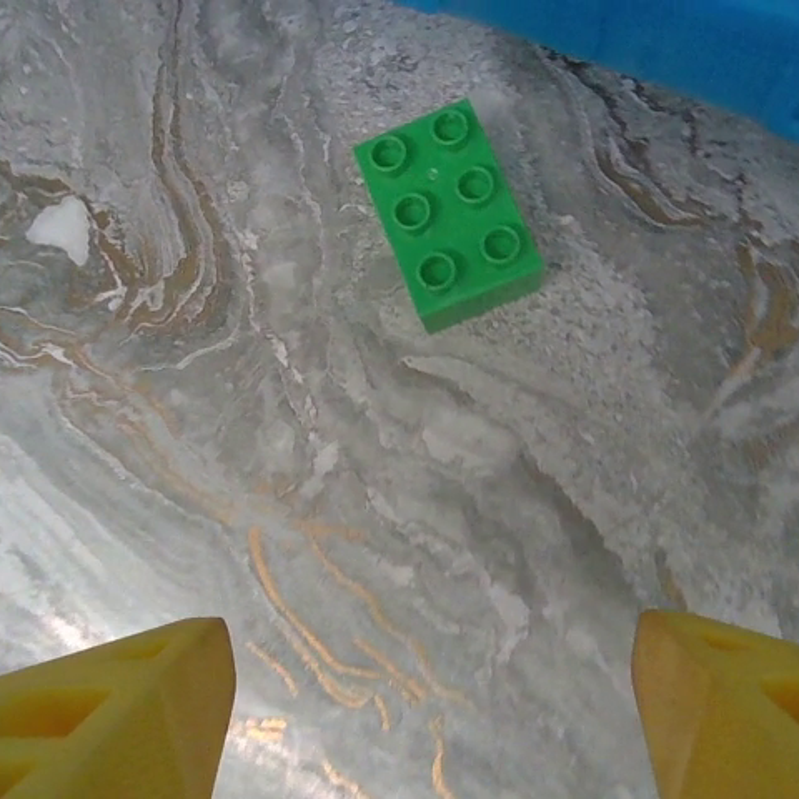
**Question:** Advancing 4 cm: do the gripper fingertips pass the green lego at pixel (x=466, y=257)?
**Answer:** no

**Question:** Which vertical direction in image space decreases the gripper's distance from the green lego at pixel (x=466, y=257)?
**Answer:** up

